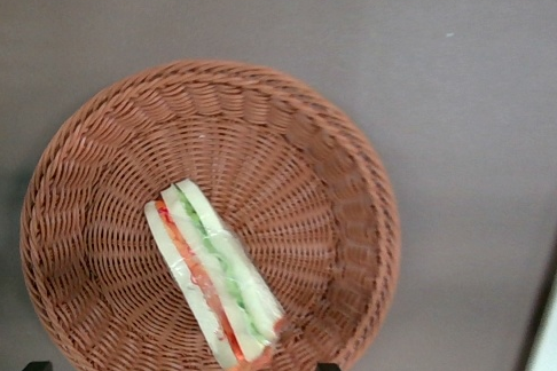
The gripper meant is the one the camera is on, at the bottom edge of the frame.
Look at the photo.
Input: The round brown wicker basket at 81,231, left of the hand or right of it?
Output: Easy: left.
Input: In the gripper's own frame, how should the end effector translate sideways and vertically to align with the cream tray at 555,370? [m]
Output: Go 0.327m to the right and 0.122m down.
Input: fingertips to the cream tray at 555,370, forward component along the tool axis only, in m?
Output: About 0.232m, forward only.
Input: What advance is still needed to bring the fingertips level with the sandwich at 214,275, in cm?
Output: Still 14.5cm.
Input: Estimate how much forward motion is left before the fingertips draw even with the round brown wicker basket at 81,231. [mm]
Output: Something like 226mm.
